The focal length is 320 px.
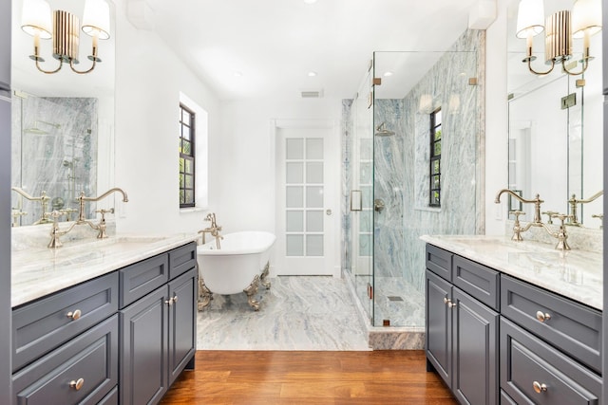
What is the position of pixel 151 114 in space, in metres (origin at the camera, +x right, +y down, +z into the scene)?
(-1.25, -0.72, 2.64)

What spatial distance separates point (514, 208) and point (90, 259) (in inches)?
94.2

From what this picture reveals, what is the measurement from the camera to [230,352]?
2361 mm

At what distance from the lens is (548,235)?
5.88ft

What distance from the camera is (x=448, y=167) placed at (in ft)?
9.12

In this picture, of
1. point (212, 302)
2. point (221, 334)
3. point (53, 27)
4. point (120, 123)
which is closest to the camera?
point (53, 27)

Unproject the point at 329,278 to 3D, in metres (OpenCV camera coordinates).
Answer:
(0.35, 1.06, 4.48)

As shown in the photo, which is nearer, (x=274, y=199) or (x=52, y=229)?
(x=52, y=229)

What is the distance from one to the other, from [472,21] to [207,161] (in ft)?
10.1

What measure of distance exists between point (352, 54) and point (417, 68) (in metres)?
0.64

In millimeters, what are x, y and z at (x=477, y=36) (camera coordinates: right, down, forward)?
(1324, -1270, 2463)

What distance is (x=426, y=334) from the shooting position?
2111mm

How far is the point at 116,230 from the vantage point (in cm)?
220

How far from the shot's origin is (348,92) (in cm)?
416

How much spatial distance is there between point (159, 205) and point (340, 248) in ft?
8.33

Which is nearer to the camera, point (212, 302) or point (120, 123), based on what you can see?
point (120, 123)

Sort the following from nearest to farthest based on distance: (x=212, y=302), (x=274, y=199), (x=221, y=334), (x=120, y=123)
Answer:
(x=120, y=123)
(x=221, y=334)
(x=212, y=302)
(x=274, y=199)

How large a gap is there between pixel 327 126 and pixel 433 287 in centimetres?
309

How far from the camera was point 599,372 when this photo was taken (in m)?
0.85

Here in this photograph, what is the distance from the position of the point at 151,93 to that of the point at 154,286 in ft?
5.74

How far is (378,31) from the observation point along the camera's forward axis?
266cm

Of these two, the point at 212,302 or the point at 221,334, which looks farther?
the point at 212,302

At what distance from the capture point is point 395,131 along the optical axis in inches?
120
